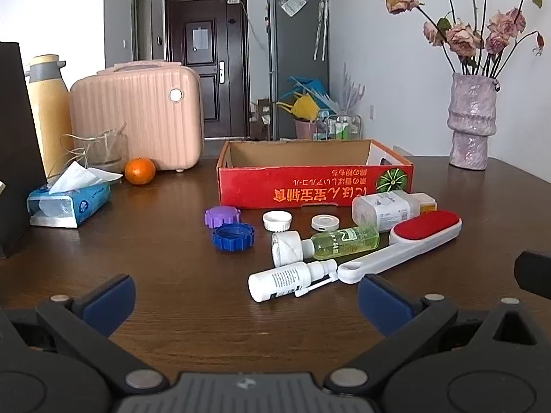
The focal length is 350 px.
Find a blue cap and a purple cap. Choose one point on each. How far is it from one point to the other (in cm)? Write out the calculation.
Blue cap: pixel (232, 237), depth ≈ 46.4 cm
Purple cap: pixel (217, 215), depth ≈ 51.0 cm
Difference in the image plane ≈ 3.5 cm
Depth difference = 51.0 - 46.4 = 4.6 cm
Straight-line distance = √(difference in the image plane² + depth difference²) = √(3.5² + 4.6²) = 5.8 cm
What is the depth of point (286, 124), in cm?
334.3
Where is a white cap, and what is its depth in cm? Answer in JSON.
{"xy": [290, 249], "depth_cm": 37.5}
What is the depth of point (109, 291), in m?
0.113
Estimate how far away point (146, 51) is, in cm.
401.6
